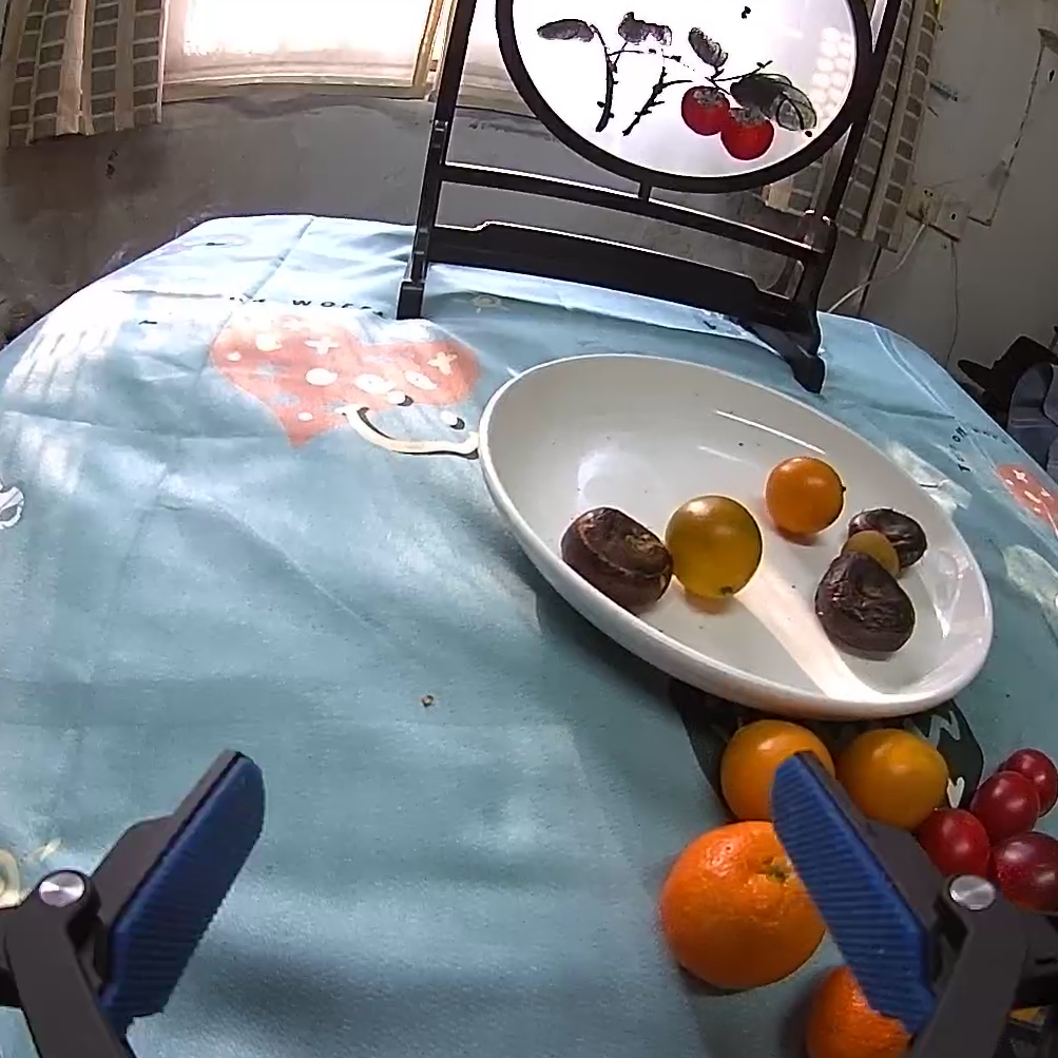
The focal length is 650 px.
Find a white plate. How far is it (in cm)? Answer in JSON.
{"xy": [634, 434], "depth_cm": 34.7}
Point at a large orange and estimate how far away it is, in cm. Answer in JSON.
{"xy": [858, 1047], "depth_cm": 10.8}
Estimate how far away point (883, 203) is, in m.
0.848
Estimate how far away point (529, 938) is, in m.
0.149
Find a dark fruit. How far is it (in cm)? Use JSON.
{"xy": [611, 553], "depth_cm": 22.7}
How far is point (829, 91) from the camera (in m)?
0.370
